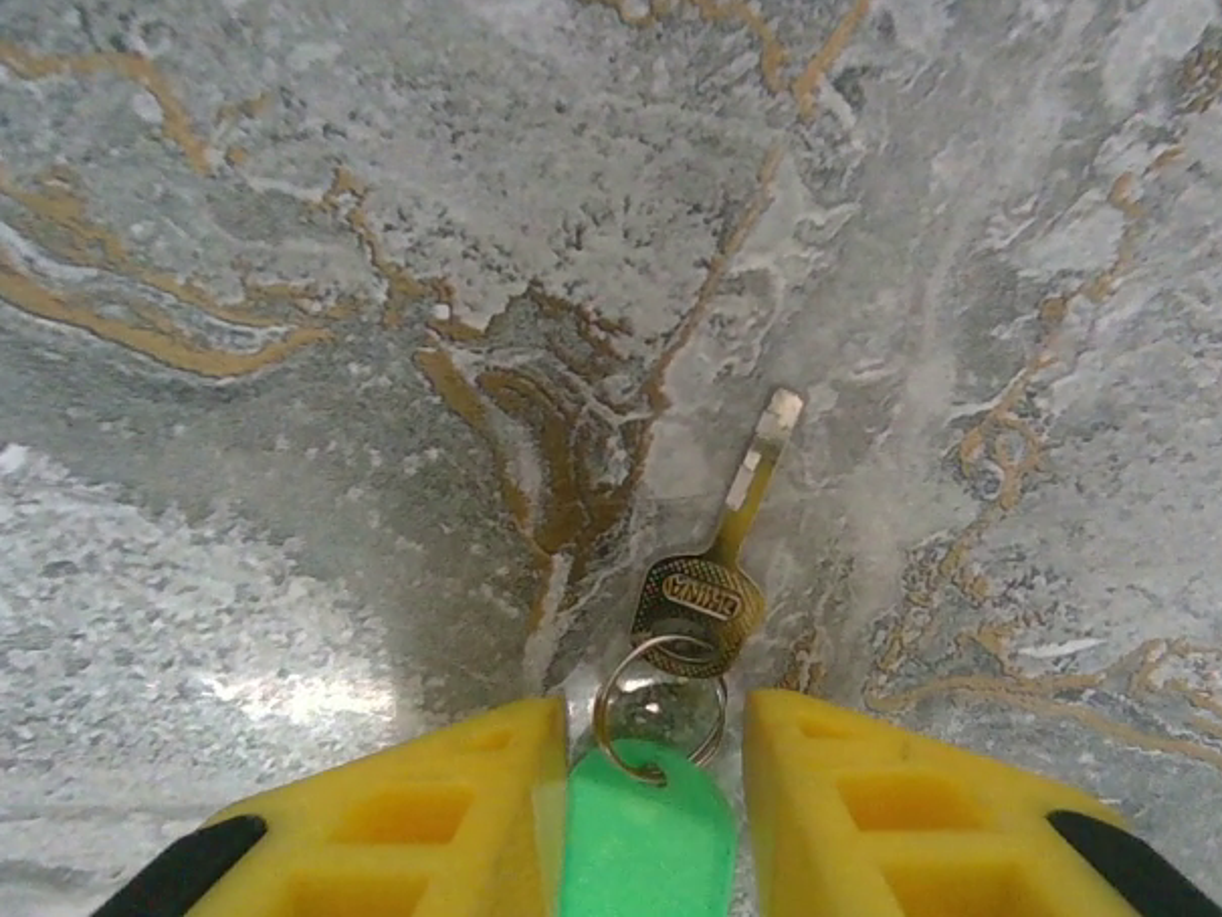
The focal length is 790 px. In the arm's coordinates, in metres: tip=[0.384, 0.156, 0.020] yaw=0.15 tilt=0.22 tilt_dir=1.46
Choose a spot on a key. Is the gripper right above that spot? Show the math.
Key: pixel (705, 598)
Where the gripper would land: (656, 719)
Offset right in the image ≈ 0.006 m
Offset up in the image ≈ 0.016 m
Image right, in the arm's axes = (cos(yaw), sin(yaw)) = (cos(0.15), sin(0.15)) = (0.989, 0.149)
Image up, in the arm's axes = (-sin(yaw), cos(yaw)) = (-0.149, 0.989)
Move = offset right × image right + offset up × image up = 0.006 × (0.989, 0.149) + 0.016 × (-0.149, 0.989) = (0.004, 0.017) m
Goal = tip + move = (0.384, 0.156) + (0.004, 0.017) = (0.388, 0.173) m
Distance to move = √(0.004² + 0.017²) = 0.017 m
Lined up (within 0.02 m)? 0.017 < 0.02, so yes
